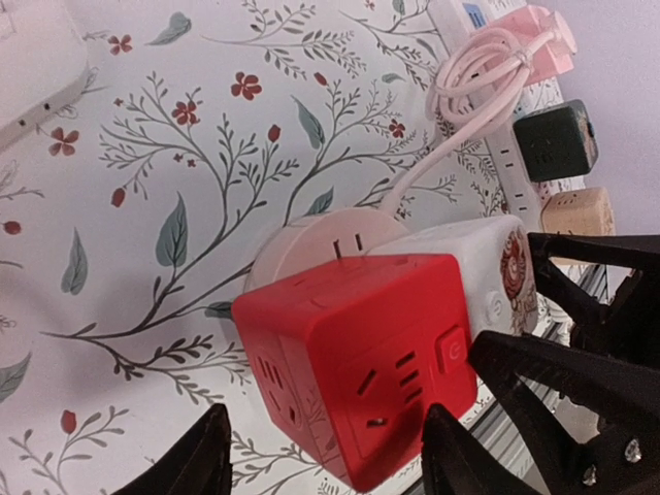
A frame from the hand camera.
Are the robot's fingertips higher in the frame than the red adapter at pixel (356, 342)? No
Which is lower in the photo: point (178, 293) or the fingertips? The fingertips
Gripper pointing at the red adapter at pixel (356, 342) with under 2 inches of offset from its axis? Yes
